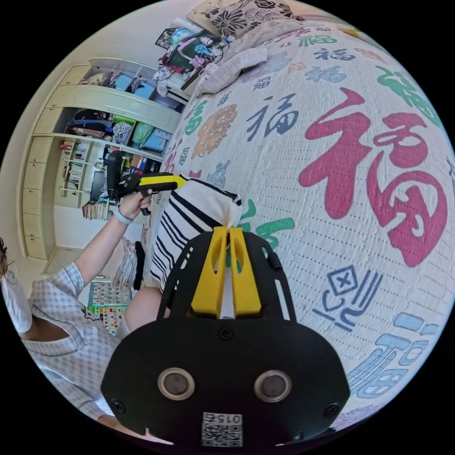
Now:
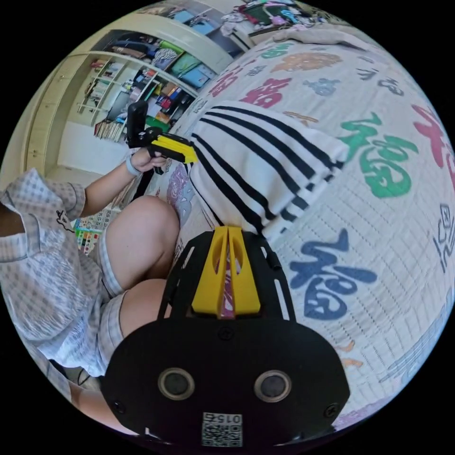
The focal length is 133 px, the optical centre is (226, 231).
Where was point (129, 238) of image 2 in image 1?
[141, 320]
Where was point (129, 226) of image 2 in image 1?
[139, 312]
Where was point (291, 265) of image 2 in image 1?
hidden
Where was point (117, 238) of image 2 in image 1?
[133, 321]
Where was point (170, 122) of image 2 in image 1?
hidden
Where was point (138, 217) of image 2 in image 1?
[143, 306]
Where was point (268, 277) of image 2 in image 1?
on the gripper
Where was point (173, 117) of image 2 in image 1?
hidden
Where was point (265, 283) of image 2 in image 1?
on the gripper
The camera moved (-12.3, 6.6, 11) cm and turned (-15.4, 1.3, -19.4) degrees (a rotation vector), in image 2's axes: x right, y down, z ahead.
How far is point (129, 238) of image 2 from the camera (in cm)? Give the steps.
In image 1: (141, 320)
Lens distortion: too large to triangulate
Depth ~ 22.4 cm
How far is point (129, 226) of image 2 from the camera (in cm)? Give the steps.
In image 1: (139, 312)
Lens distortion: too large to triangulate
Depth ~ 22.7 cm
